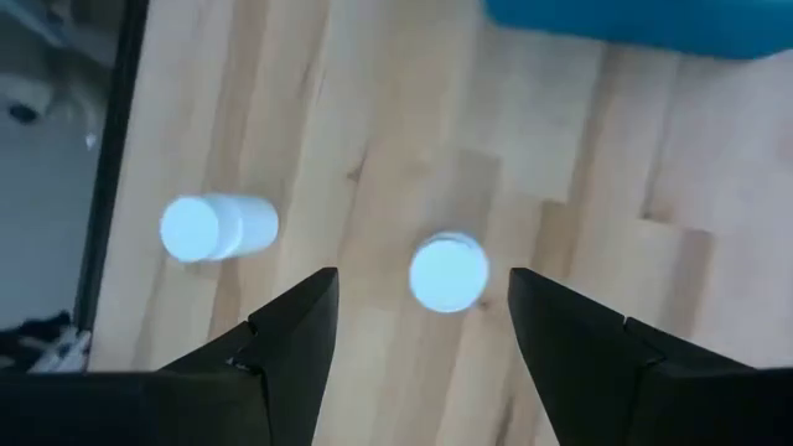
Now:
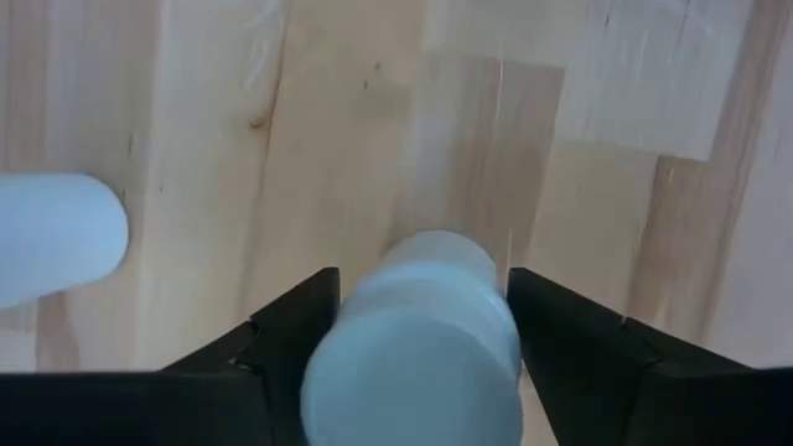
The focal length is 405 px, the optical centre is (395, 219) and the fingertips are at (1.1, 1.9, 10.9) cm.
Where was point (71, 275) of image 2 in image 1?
[242, 248]
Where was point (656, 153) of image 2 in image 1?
[541, 198]
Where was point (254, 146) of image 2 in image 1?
[349, 187]
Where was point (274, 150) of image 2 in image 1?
[360, 190]
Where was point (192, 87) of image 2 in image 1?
[319, 154]
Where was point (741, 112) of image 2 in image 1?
[579, 180]
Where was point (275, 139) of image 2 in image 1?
[361, 184]
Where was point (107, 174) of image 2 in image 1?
[270, 196]
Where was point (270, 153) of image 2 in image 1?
[358, 191]
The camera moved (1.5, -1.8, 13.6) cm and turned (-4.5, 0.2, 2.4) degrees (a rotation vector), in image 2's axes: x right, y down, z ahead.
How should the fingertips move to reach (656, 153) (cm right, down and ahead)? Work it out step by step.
Match in image 1: (541, 198)
Lens distortion: small
With the camera's turn undone = (541, 198) rotated by (4.5, -0.2, -2.4) degrees = (539, 160)
Parallax in x = 539 − 656 = -117 px
Pixels from centre = 539 − 395 = 144 px
Depth = (focal length × move right − pixels from centre × move ahead) ÷ parallax = (405 × 1.5 − 144 × 13.6) ÷ (-117) = (607.5 − 1958.4) ÷ (-117) = -1350.9 ÷ (-117) = 11.5 cm
Right of the camera = (x − centre x) × depth ÷ focal length = (656 − 395) × 11.5 ÷ 405 = 7.4 cm
Down from the camera = (y − centre y) × depth ÷ focal length = (153 − 219) × 11.5 ÷ 405 = -1.9 cm
Offset = (right, down, depth) − fingertips = (7.4, -1.9, 11.5) − (1.1, 1.9, 10.9) = (6.3, -3.8, 0.6) cm
If I closed now, would that point be between the fingertips? no
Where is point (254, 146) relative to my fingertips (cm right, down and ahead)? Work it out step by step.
Match in image 1: (349, 187)
Lens distortion: small
With the camera's turn undone = (349, 187) rotated by (4.5, -0.2, -2.4) degrees = (345, 157)
Parallax in x = 345 − 254 = 91 px
Pixels from centre = 345 − 395 = -50 px
Depth = (focal length × move right − pixels from centre × move ahead) ÷ parallax = (405 × 1.5 − (-50) × 13.6) ÷ 91 = (607.5 − (-680)) ÷ 91 = 1287.5 ÷ 91 = 14.1 cm
Right of the camera = (x − centre x) × depth ÷ focal length = (254 − 395) × 14.1 ÷ 405 = -4.9 cm
Down from the camera = (y − centre y) × depth ÷ focal length = (146 − 219) × 14.1 ÷ 405 = -2.5 cm
Offset = (right, down, depth) − fingertips = (-4.9, -2.5, 14.1) − (1.1, 1.9, 10.9) = (-6.0, -4.4, 3.2) cm
If I closed now, would that point be between the fingertips? no
